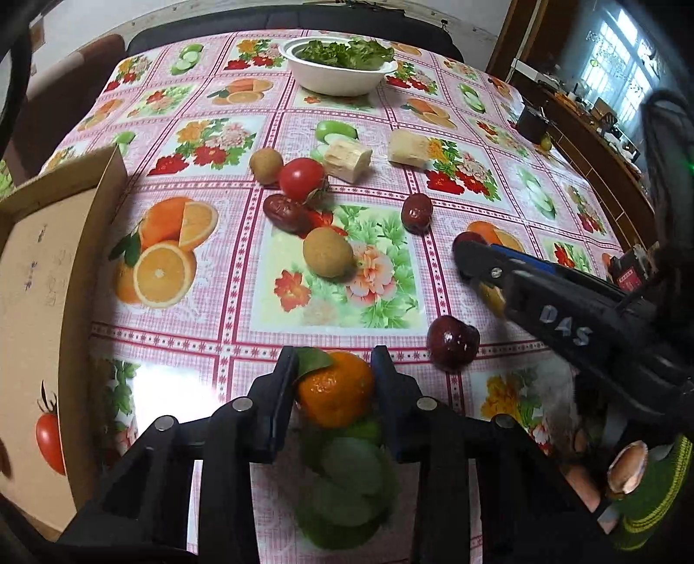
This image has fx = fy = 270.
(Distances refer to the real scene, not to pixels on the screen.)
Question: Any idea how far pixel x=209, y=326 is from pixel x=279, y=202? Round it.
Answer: roughly 0.08 m

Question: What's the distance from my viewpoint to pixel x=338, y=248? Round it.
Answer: roughly 0.14 m

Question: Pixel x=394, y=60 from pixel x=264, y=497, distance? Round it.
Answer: roughly 0.43 m

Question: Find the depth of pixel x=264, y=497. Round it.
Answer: roughly 0.09 m

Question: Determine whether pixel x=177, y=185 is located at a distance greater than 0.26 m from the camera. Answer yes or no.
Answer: no

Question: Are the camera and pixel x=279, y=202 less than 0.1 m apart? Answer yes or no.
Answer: no

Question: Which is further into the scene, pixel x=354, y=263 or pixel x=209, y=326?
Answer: pixel x=354, y=263

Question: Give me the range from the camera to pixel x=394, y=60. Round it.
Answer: roughly 0.25 m

